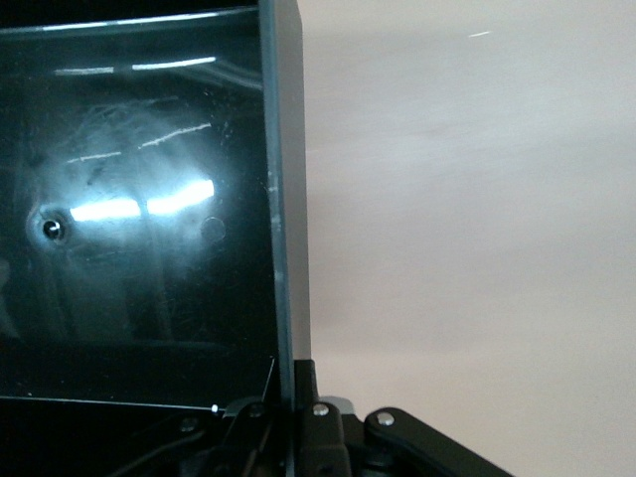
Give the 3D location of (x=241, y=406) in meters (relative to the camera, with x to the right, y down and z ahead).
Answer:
(-0.026, 0.054, 0.125)

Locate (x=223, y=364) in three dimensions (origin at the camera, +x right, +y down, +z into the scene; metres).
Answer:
(-0.060, 0.076, 0.235)

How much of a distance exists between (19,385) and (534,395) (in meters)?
0.406

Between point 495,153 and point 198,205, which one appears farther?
point 495,153

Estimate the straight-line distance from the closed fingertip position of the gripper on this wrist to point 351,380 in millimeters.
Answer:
193

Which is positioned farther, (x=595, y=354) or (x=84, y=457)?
(x=595, y=354)

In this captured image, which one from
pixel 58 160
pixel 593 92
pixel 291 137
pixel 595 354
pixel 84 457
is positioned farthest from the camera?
pixel 595 354

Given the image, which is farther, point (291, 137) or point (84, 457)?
point (84, 457)

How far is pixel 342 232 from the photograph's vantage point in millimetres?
320

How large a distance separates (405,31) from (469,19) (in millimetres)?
49

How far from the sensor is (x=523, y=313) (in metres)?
0.332

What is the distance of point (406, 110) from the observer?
30.4 cm

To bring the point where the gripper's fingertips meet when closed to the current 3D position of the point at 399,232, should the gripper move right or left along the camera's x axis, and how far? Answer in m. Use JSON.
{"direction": "right", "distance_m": 0.077}

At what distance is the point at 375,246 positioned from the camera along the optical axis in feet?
1.055

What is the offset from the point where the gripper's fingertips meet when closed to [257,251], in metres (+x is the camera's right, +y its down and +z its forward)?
(-0.025, -0.053, 0.057)

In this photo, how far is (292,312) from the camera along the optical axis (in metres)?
0.129

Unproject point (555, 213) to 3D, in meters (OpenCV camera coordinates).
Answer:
(0.195, -0.022, 0.317)

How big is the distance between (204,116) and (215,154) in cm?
2.1

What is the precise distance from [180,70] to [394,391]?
0.301m

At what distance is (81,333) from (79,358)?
17 millimetres

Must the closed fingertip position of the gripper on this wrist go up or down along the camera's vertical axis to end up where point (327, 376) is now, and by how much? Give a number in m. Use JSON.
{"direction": "down", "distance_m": 0.061}

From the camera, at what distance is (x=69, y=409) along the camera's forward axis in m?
0.241

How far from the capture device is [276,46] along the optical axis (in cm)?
10.9

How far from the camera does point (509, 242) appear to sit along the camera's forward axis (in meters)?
0.321

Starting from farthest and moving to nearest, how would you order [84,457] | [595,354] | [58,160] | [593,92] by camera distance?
[595,354] > [593,92] > [58,160] > [84,457]

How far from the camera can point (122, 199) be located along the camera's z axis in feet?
0.751

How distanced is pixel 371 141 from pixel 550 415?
0.295 meters
